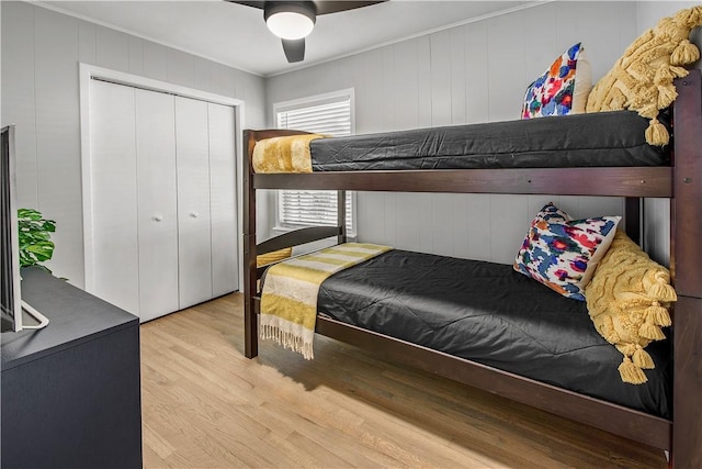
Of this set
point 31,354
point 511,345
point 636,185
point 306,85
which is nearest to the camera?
point 31,354

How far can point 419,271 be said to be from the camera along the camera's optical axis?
236 centimetres

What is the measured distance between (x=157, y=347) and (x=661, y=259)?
3015mm

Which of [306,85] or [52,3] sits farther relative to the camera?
[306,85]

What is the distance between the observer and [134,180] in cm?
298

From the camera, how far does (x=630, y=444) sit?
1646 mm

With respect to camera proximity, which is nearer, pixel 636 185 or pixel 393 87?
pixel 636 185

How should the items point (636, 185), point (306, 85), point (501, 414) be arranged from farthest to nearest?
point (306, 85) > point (501, 414) > point (636, 185)

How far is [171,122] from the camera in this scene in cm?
319

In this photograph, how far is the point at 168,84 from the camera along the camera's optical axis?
10.1 feet

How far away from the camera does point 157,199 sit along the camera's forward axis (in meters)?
3.14

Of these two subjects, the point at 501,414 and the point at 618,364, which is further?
the point at 501,414

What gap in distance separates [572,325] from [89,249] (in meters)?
3.05

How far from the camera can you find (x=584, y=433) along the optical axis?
172cm

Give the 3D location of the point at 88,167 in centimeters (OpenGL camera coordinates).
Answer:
(-188, 48, -267)

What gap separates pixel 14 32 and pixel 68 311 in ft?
7.39

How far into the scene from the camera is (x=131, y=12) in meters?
2.52

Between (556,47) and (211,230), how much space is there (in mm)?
3159

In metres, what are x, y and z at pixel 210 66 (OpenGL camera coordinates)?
(-1.28, 1.53, -3.39)

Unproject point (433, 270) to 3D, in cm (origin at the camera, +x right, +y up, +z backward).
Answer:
(53, -23, -238)

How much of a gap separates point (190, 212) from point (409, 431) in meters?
2.64

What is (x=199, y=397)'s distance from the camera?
2.04 meters

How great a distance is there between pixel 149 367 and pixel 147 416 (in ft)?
1.81
